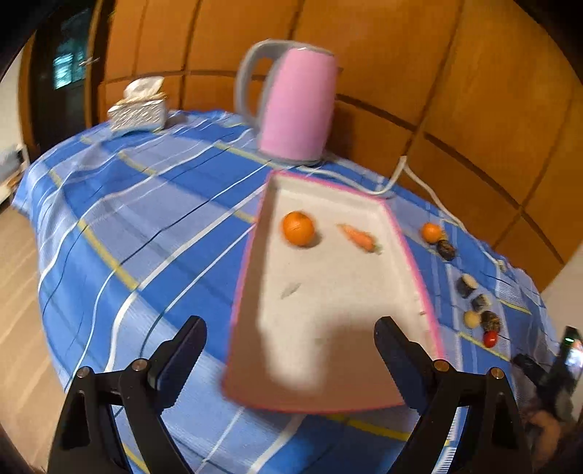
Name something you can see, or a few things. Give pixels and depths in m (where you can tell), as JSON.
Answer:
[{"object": "pink kettle", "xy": [297, 105], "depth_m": 0.330}, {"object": "red tomato", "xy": [490, 338]}, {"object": "tissue box", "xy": [140, 109], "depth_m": 0.401}, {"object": "small carrot", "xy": [357, 237], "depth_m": 0.278}]

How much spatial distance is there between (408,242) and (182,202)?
35.4 centimetres

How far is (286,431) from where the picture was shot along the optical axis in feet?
0.423

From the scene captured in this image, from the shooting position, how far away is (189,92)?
58.1cm

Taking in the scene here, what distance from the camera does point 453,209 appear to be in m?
0.481

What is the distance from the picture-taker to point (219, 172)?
1.136 feet

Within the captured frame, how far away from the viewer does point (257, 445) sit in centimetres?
12.1

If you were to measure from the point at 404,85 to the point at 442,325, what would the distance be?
0.506 m

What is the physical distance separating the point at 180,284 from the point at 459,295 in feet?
1.285

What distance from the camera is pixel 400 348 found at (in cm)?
8.0

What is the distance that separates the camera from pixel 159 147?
15.40 inches

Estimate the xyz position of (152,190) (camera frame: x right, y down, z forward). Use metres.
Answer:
(-0.205, -0.095, 0.281)

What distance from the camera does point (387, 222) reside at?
31.2 cm

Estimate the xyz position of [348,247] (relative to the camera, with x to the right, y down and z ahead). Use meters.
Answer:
(0.075, -0.009, 0.278)

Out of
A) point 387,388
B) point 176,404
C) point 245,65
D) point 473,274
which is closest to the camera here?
point 176,404

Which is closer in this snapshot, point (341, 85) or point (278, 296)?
point (278, 296)

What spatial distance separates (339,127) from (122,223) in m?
0.517

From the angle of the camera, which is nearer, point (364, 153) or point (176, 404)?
point (176, 404)
